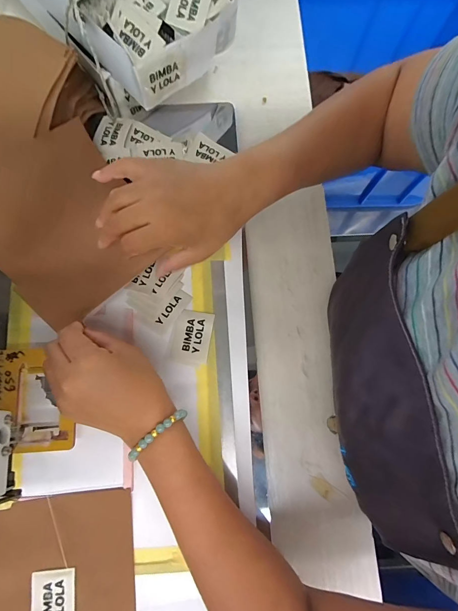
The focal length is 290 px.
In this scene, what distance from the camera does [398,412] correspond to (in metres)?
0.208

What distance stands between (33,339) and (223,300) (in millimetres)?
222

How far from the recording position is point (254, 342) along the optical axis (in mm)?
350

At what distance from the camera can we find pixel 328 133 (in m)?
0.316

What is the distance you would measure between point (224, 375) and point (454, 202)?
0.240m

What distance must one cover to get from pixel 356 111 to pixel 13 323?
0.431m

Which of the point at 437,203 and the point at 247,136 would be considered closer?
the point at 437,203

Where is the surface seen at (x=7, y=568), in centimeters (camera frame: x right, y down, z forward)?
(-22.7, 27.0, 24.8)

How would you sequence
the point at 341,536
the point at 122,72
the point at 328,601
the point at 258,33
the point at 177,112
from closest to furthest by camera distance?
the point at 328,601 < the point at 341,536 < the point at 122,72 < the point at 177,112 < the point at 258,33

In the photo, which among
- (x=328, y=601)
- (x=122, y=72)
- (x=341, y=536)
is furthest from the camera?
(x=122, y=72)

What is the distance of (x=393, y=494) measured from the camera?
19.4cm

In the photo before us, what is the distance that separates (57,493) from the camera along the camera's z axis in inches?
10.50

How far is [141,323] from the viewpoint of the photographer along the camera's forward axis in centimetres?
32.8

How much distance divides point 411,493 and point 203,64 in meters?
0.498

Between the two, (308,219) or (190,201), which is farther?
(308,219)

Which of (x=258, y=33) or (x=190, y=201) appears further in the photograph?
(x=258, y=33)

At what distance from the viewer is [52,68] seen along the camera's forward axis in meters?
0.344

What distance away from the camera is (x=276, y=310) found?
14.35 inches

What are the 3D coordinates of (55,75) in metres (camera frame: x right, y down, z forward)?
(-0.186, -0.237, 0.342)

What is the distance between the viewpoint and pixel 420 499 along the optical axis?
17.7 centimetres

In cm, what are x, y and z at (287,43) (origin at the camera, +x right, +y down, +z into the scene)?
(8.5, -37.6, 49.1)

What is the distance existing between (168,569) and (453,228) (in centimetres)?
38.1

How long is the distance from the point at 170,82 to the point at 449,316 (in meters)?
0.394
